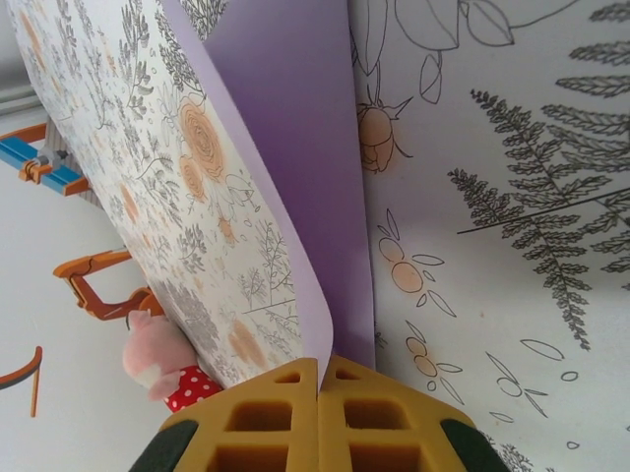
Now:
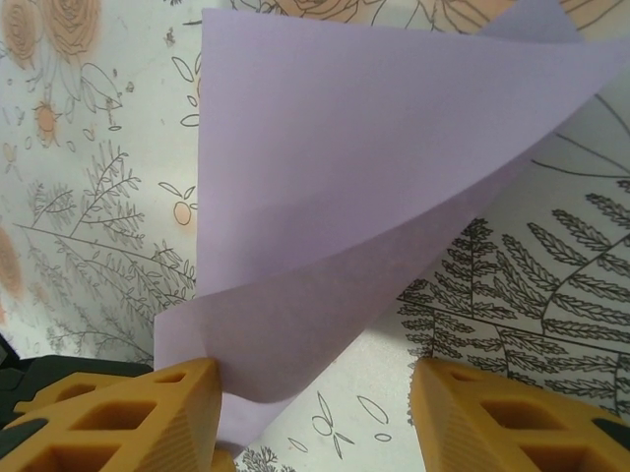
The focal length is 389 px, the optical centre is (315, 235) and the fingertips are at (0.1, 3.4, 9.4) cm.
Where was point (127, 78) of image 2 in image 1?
[247, 170]
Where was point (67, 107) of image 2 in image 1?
[231, 212]
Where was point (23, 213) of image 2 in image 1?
[243, 303]
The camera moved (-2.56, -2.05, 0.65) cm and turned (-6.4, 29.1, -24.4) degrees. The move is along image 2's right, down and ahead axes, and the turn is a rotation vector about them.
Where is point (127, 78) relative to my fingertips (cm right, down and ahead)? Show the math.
Match in image 1: (247, 170)
Lens distortion: small
Corrected for the turn = (247, 170) rotated by (6.4, -29.1, 24.4) degrees = (59, 25)
Parallax in x = 59 - 127 = -68 px
Pixels from centre = 59 - 315 = -256 px
Depth = (focal length × move right - pixels from centre × move ahead) / parallax = (389 × (-2.56) - (-256) × 0.65) / (-68) = (-995.84 - (-166.4)) / (-68) = -829.44 / (-68) = 12.2 cm
Right of the camera = (x - centre x) × depth / focal length = (127 - 315) × 12.2 / 389 = -5.9 cm
Down from the camera = (y - centre y) × depth / focal length = (78 - 235) × 12.2 / 389 = -4.9 cm
Offset = (right, down, depth) - fingertips = (-5.9, -4.9, 12.2) - (0.1, 3.4, 9.4) = (-6.0, -8.3, 2.8) cm
Between the fingers? no
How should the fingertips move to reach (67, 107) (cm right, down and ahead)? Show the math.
Match in image 1: (231, 212)
Lens distortion: small
Corrected for the turn = (231, 212) rotated by (6.4, -29.1, 24.4) degrees = (13, 61)
Parallax in x = 13 - 67 = -54 px
Pixels from centre = 13 - 315 = -302 px
Depth = (focal length × move right - pixels from centre × move ahead) / parallax = (389 × (-2.56) - (-302) × 0.65) / (-54) = (-995.84 - (-196.3)) / (-54) = -799.54 / (-54) = 14.8 cm
Right of the camera ≈ -9.6 cm
Down from the camera ≈ -4.9 cm
Offset = (right, down, depth) - fingertips = (-9.6, -4.9, 14.8) - (0.1, 3.4, 9.4) = (-9.7, -8.3, 5.4) cm
Between the fingers? no
